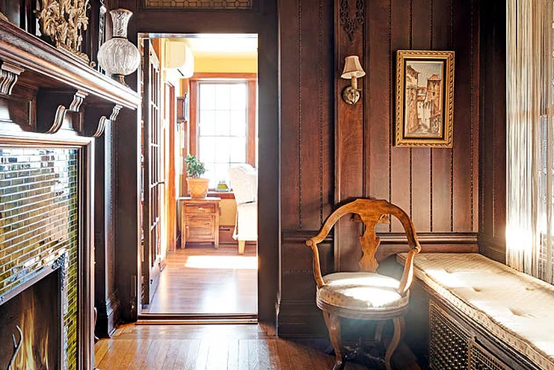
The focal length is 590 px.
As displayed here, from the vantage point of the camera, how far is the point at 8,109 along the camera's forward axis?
2059 mm

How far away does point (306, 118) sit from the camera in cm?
403

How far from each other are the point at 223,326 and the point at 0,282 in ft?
8.01

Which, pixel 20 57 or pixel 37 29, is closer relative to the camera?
pixel 20 57

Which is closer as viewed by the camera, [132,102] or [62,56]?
[62,56]

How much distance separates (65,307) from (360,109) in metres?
2.28

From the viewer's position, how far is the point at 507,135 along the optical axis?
3606 millimetres

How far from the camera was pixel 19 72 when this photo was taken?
67.0 inches

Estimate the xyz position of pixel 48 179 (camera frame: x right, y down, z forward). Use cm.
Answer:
(-103, -2, 259)

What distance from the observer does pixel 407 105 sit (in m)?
4.03

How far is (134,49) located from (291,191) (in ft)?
4.81

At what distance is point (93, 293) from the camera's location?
3.24 meters

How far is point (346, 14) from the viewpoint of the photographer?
3973 mm

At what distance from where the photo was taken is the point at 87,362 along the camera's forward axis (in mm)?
3109

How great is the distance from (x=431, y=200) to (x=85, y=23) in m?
2.52

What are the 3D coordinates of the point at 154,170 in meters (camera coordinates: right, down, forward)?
(-1.09, -0.13, 5.18)

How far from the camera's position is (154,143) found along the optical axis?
16.7 feet

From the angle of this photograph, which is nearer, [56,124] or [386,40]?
[56,124]

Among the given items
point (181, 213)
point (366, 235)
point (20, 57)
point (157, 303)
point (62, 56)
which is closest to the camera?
point (20, 57)

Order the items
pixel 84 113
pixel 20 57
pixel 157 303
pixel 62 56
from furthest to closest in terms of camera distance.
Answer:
1. pixel 157 303
2. pixel 84 113
3. pixel 62 56
4. pixel 20 57

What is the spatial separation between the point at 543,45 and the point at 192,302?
10.6 ft

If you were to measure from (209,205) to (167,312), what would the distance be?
10.8ft

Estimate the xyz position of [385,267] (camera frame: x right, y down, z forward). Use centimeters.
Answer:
(75, 57, 412)
